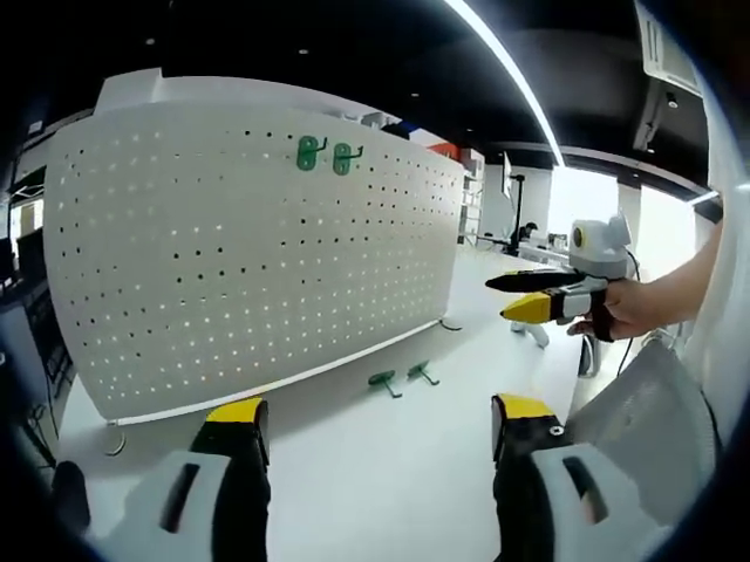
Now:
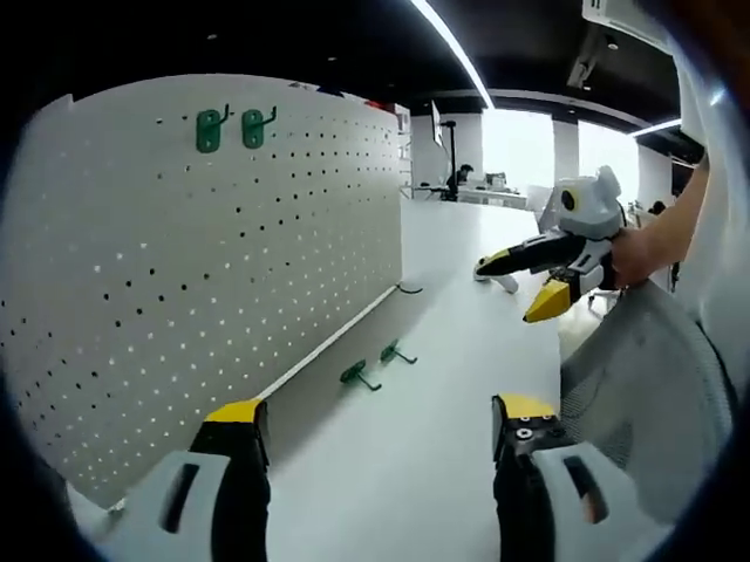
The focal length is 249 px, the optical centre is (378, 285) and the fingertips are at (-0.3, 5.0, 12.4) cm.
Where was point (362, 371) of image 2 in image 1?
[390, 380]
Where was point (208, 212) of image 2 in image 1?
[292, 217]
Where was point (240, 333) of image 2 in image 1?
[280, 322]
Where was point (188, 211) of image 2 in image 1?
[272, 213]
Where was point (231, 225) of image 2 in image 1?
[308, 232]
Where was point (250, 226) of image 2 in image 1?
[323, 237]
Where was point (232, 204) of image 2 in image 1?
[313, 216]
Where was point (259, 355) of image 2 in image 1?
[291, 346]
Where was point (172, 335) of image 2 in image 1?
[221, 305]
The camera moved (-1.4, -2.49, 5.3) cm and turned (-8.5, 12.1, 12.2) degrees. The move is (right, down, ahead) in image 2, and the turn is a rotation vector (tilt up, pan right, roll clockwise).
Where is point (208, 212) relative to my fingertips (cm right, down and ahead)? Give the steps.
Same point in image 1: (292, 217)
Lens distortion: too large to triangulate
Depth ≈ 18.4 cm
Right of the camera ≈ -15.8 cm
Down from the camera ≈ -6.8 cm
Offset = (right, down, depth) - fingertips = (-15.8, -6.8, 18.4) - (-0.3, 5.0, 12.4) = (-15.5, -11.8, 6.0) cm
Would closing now pinch that exact spot? no
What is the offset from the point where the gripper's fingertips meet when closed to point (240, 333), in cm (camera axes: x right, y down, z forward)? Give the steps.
Same point in image 1: (280, 322)
Lens distortion: too large to triangulate
Depth ≈ 24.2 cm
Right of the camera ≈ -15.2 cm
Down from the camera ≈ 5.2 cm
Offset = (right, down, depth) - fingertips = (-15.2, 5.2, 24.2) - (-0.3, 5.0, 12.4) = (-14.9, 0.2, 11.8) cm
Would closing now pinch that exact spot? no
